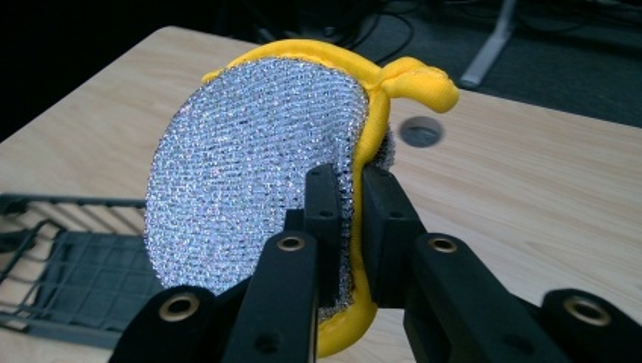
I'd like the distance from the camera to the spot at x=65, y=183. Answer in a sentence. The range from the camera to the spot at x=65, y=183 is 411 mm.
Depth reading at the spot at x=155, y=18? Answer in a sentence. From the lens, the spot at x=155, y=18 is about 785 mm away.
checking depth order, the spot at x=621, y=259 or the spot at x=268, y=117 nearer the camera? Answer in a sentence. Comparing the spot at x=621, y=259 with the spot at x=268, y=117, the nearer to the camera is the spot at x=268, y=117.
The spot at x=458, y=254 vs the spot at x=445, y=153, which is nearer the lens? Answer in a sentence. The spot at x=458, y=254 and the spot at x=445, y=153 differ in depth, and the closer of them is the spot at x=458, y=254.
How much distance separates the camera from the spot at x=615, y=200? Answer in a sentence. The depth of the spot at x=615, y=200 is 291 mm.
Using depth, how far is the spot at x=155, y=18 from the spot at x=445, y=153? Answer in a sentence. The spot at x=155, y=18 and the spot at x=445, y=153 sit about 776 mm from each other.
